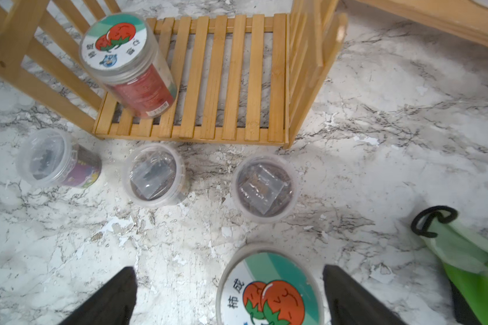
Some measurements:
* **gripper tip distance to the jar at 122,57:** 22.5 cm
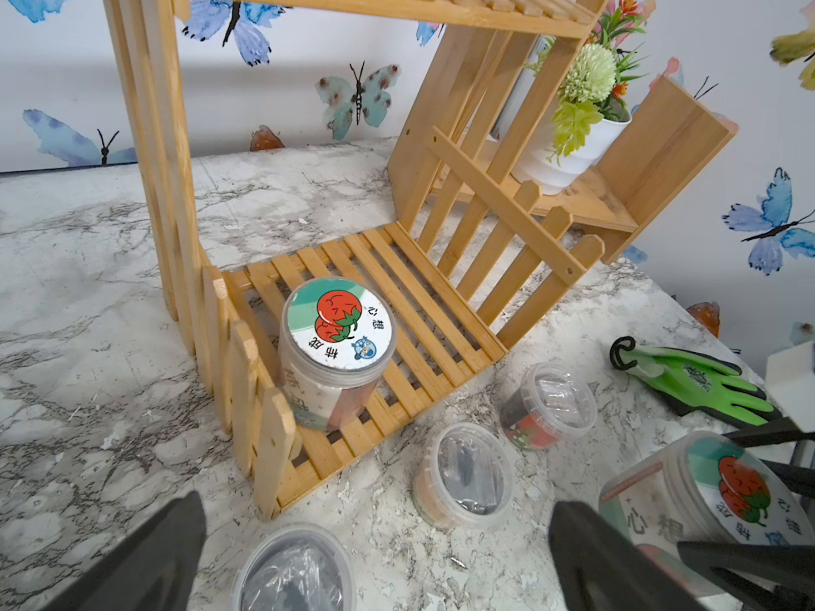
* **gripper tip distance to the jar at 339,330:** 17.0 cm
